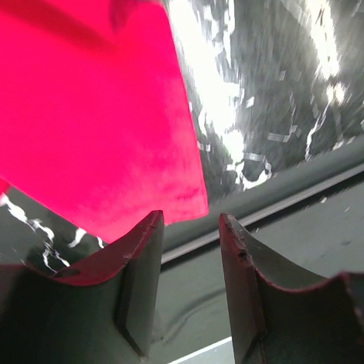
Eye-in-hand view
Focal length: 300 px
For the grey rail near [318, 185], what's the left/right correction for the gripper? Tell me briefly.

Roughly 4.2 inches right for the grey rail near [318, 185].

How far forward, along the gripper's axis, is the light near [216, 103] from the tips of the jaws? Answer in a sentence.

It's 3.5 inches.

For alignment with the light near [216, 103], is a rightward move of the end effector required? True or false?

true

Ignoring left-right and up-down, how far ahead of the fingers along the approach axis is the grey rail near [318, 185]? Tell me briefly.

3.2 inches from the fingertips.

